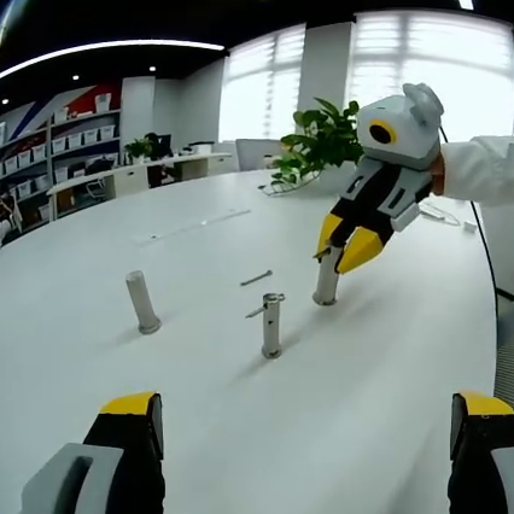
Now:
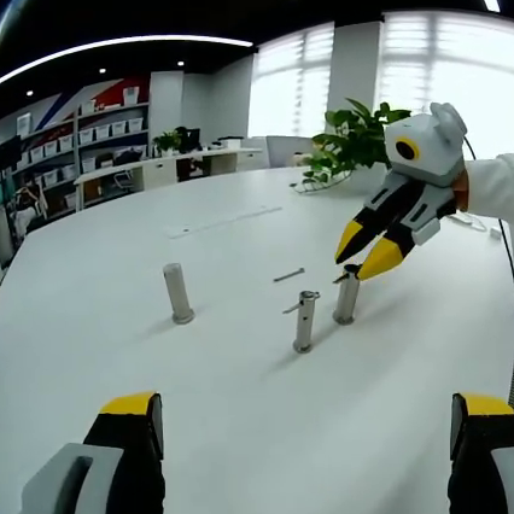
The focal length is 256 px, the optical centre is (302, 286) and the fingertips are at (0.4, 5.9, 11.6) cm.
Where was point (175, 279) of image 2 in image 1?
[138, 287]
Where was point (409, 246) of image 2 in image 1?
[388, 234]
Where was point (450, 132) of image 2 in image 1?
[427, 112]
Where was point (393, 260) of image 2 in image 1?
[373, 249]
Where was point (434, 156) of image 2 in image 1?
[411, 138]
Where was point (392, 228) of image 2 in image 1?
[370, 216]
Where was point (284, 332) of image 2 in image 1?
[251, 337]
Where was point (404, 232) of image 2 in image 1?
[383, 219]
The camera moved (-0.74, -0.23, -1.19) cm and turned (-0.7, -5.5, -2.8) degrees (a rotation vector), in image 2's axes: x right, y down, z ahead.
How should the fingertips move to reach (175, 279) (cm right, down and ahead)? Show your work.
Same point in image 1: (138, 287)
Lens distortion: too large to triangulate
Depth by eye: about 23.3 cm
Right of the camera: about -12.7 cm
Down from the camera: about -0.7 cm
From the fingertips = (right, down, depth) - fingertips = (-12.7, -0.7, 23.3) - (0.4, 5.9, 11.6) = (-13.1, -6.6, 11.7) cm
Between the fingers? no
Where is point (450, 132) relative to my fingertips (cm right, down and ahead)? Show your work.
Same point in image 1: (427, 112)
Lens distortion: too large to triangulate
Depth by eye: about 17.3 cm
Right of the camera: about 13.6 cm
Down from the camera: about -14.1 cm
From the fingertips = (right, down, depth) - fingertips = (13.6, -14.1, 17.3) - (0.4, 5.9, 11.6) = (13.2, -20.0, 5.7) cm
Between the fingers? no
